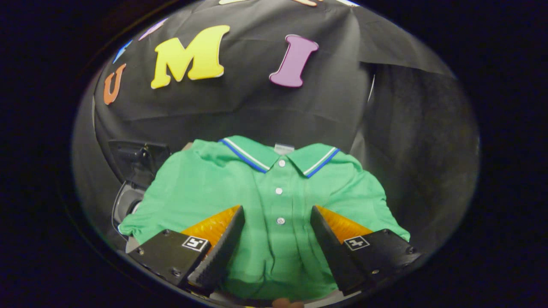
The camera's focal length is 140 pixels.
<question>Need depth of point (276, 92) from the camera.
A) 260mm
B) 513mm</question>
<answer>B)</answer>
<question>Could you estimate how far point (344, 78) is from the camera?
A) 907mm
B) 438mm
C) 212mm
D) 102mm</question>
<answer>B)</answer>
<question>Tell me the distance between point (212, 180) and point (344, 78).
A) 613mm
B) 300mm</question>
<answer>A)</answer>
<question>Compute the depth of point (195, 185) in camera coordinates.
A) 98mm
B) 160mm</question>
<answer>B)</answer>
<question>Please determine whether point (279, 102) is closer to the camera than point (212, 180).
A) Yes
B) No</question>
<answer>B)</answer>
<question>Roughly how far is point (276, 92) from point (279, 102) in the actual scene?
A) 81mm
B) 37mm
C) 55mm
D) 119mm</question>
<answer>C)</answer>
